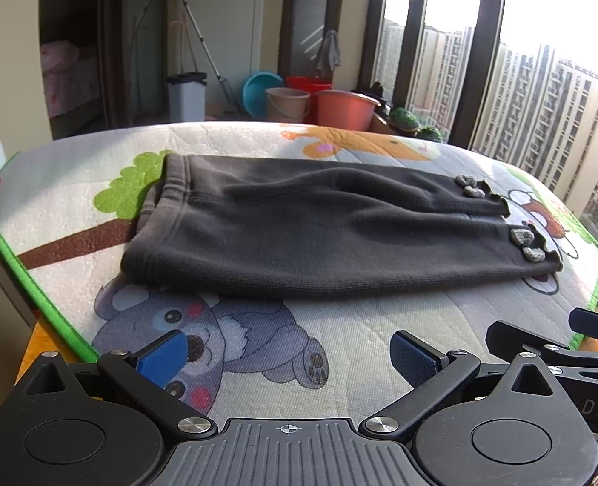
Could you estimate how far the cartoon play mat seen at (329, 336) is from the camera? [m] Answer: 0.203
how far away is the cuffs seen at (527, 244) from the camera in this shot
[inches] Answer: 12.2
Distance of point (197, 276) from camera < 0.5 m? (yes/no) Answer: yes
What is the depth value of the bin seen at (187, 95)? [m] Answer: 1.693
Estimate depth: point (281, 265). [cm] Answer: 24.2
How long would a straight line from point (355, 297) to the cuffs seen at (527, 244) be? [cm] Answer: 24.6
